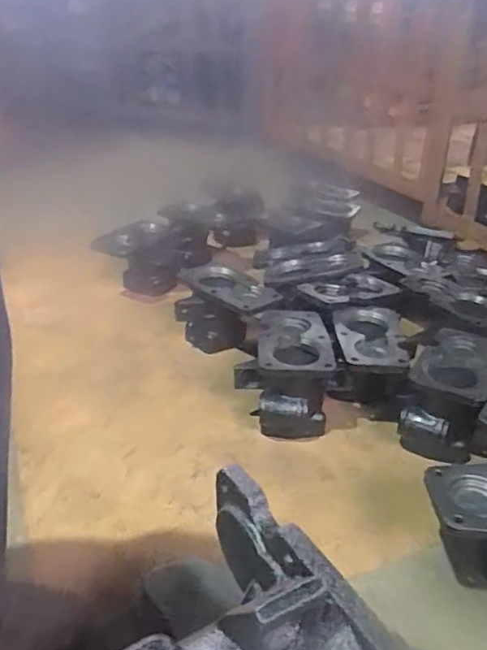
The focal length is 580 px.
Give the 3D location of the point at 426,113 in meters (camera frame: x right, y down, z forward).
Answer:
(0.755, -0.864, 2.426)

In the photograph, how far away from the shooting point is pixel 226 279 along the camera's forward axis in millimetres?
1077

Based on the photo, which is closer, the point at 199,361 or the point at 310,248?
the point at 199,361

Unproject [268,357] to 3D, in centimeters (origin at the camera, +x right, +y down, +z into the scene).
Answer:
(3.6, 4.7, 83.7)

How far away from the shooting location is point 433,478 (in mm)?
621

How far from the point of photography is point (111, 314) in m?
1.234

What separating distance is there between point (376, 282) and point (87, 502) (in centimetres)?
63.1

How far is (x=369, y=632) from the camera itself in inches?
10.97

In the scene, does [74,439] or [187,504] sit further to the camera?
[74,439]

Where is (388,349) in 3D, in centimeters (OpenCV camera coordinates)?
(22.1, 3.8, 87.2)

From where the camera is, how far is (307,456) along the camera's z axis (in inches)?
32.91

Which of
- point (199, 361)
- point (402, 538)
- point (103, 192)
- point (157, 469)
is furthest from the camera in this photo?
point (103, 192)

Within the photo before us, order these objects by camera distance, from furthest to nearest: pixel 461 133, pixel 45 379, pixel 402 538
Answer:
1. pixel 461 133
2. pixel 45 379
3. pixel 402 538

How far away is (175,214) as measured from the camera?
4.656ft

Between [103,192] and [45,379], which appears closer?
[45,379]

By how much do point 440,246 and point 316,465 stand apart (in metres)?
0.626

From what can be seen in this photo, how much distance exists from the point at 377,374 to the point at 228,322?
0.309 m

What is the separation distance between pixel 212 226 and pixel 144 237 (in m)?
0.162

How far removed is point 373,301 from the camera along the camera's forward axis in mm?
1001

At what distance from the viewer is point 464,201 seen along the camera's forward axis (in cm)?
145.3

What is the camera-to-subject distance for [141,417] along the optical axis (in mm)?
892

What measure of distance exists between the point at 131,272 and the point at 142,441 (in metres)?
0.565

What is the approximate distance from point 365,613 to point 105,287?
1107 millimetres
